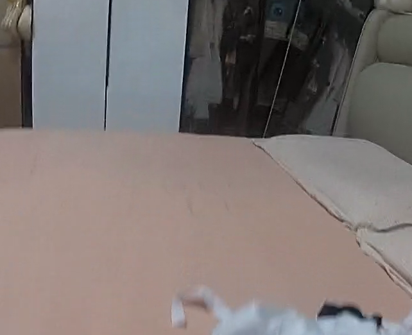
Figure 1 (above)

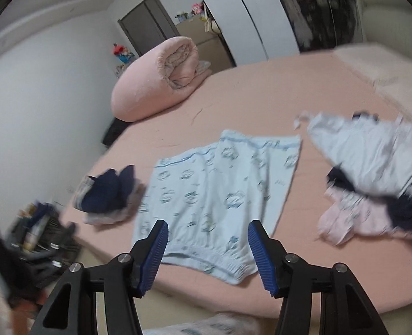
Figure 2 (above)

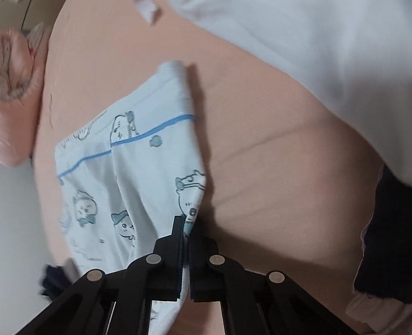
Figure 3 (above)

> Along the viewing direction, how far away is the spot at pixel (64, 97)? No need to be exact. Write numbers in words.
twenty-six centimetres
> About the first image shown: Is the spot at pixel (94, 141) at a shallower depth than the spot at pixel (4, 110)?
yes
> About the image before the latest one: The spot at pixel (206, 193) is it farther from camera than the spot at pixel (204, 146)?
no
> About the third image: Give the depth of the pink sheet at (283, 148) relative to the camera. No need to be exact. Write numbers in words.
six centimetres
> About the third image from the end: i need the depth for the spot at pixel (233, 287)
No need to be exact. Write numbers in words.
forty-eight centimetres
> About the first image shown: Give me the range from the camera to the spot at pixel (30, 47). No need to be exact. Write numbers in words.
one hundred eighty-seven centimetres
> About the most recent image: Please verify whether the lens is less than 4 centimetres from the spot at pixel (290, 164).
no
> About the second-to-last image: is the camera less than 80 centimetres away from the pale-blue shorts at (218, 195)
yes
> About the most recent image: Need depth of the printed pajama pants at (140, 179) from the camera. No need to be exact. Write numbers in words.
eleven centimetres
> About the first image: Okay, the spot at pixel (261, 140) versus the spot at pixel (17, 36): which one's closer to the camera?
the spot at pixel (261, 140)
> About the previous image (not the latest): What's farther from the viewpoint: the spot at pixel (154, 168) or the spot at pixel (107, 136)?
the spot at pixel (107, 136)
